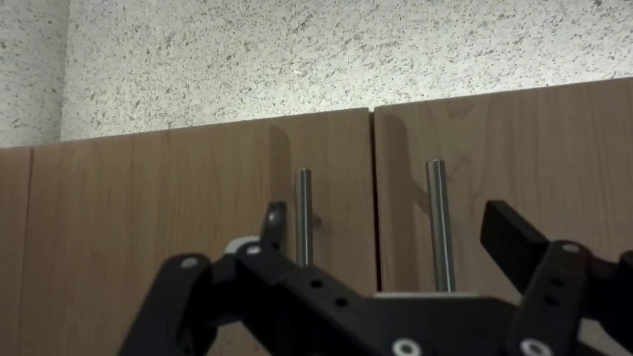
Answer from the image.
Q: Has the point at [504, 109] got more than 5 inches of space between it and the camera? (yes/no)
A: yes
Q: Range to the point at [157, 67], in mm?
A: The camera is 732 millimetres from the point at [157, 67].
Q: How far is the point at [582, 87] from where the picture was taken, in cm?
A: Maybe 24 centimetres.
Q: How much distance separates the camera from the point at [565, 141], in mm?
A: Roughly 242 millimetres from the viewpoint.
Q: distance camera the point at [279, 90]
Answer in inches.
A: It's 25 inches away.
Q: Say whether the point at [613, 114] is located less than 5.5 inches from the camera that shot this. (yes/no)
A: no
